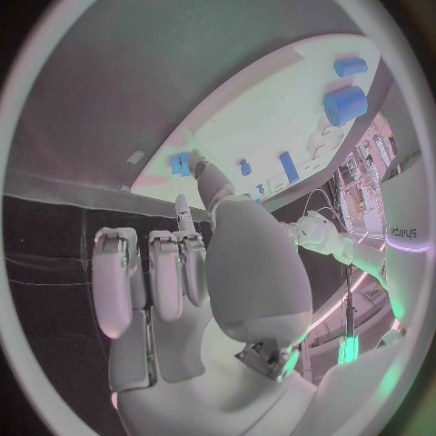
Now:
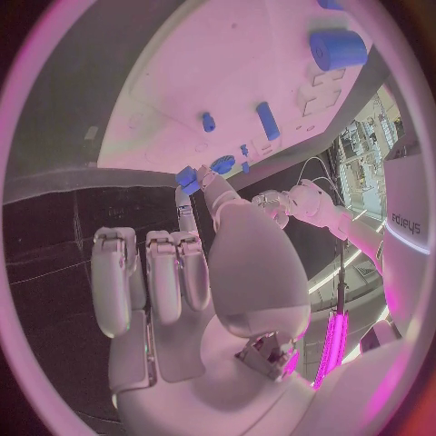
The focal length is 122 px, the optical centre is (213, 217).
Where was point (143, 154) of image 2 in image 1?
[177, 188]
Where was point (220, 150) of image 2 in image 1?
[241, 189]
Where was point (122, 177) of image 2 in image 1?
[149, 206]
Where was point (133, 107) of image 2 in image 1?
[184, 145]
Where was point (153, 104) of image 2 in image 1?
[207, 148]
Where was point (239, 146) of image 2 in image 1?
[256, 186]
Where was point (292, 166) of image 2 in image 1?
[298, 200]
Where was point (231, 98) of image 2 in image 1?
[263, 149]
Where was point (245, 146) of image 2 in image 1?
[262, 186]
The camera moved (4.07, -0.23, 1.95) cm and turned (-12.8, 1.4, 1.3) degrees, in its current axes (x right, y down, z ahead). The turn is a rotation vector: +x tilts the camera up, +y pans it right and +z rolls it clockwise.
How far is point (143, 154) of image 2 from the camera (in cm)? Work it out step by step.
Same point in image 1: (177, 188)
Lens distortion: too large to triangulate
Estimated depth ≈ 15.6 cm
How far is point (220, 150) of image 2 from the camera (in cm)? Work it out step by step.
Same point in image 1: (241, 189)
Lens distortion: too large to triangulate
Estimated depth ≈ 23.1 cm
